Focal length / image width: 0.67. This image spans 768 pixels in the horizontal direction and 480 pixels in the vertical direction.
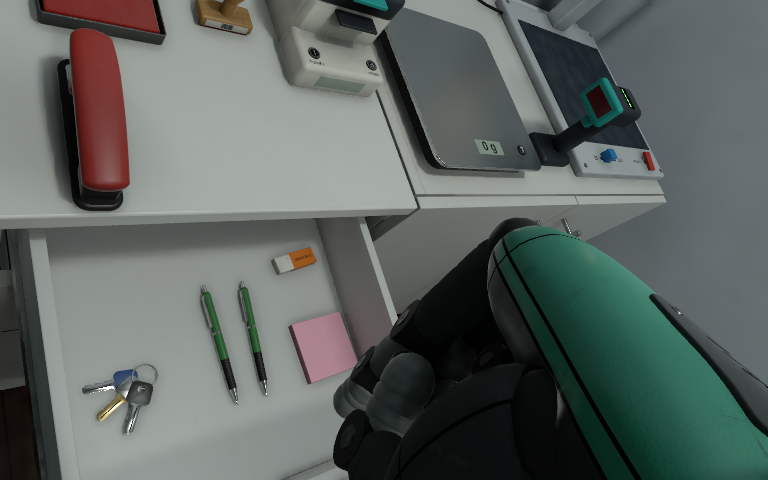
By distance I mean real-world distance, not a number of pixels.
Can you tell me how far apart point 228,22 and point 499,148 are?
1.370 ft

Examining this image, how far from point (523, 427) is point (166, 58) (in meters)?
0.554

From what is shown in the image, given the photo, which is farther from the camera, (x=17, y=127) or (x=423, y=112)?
(x=423, y=112)

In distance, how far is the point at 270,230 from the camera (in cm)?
70.4

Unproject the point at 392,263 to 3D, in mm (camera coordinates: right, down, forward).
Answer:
(15, 41, 919)

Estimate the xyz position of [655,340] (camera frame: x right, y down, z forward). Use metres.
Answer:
(0.046, 0.017, 0.089)

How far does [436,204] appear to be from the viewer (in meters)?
0.703

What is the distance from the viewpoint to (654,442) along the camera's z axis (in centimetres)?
7.3

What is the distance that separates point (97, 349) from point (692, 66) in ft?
4.744

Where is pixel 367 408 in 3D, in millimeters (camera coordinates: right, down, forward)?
(-5, 48, 149)

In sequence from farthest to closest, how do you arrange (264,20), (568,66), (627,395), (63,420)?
(568,66) → (264,20) → (63,420) → (627,395)

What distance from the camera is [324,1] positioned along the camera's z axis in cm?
59.0

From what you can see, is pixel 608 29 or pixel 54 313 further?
pixel 608 29

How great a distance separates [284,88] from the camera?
620mm

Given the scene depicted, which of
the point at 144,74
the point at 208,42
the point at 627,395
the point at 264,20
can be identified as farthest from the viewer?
the point at 264,20

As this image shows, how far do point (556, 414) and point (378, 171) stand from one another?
0.582m

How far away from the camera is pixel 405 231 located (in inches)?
29.82

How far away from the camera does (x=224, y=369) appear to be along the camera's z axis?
0.582 metres

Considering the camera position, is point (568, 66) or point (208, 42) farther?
point (568, 66)

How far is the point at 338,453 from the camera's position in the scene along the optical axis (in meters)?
0.149

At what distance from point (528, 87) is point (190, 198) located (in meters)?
0.756

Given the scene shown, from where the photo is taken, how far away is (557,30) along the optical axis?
118.9 cm

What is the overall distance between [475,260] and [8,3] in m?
0.520
